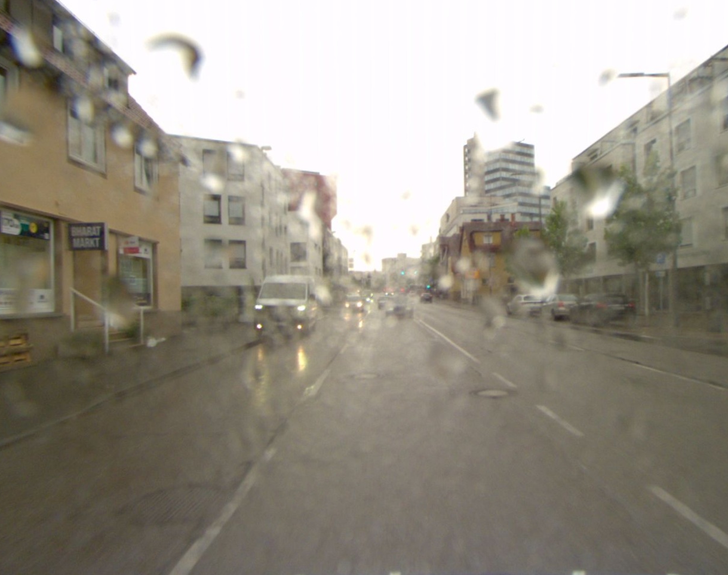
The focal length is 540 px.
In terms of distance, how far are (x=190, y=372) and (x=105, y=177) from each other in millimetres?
7013

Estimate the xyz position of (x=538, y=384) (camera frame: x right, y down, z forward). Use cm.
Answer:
(320, 175, 960)

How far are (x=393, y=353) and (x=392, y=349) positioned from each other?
0.67 metres

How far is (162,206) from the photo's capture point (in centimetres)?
2000

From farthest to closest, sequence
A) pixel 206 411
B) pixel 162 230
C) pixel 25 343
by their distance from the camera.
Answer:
pixel 162 230 → pixel 25 343 → pixel 206 411

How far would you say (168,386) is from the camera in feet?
36.9

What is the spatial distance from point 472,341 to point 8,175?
13455mm

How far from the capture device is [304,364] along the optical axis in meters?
13.4

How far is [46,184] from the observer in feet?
44.0

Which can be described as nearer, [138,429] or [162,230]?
[138,429]

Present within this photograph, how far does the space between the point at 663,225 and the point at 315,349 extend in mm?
24689

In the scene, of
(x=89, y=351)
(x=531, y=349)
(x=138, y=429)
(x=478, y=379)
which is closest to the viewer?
(x=138, y=429)

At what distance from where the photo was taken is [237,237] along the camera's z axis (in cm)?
3525

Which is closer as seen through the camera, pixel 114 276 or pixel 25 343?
pixel 25 343

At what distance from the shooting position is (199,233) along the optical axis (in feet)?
112

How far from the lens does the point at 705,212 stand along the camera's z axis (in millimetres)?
30962

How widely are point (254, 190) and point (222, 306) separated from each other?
9110 mm

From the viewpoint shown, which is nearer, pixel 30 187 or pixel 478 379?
pixel 478 379

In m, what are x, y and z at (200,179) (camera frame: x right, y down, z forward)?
(-9.84, -6.59, 34.33)

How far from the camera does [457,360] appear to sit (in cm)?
1310

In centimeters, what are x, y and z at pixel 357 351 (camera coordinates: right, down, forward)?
(-12, 185, 1540)

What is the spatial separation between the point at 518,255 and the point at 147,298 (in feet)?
143

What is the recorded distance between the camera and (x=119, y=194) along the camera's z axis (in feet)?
55.3
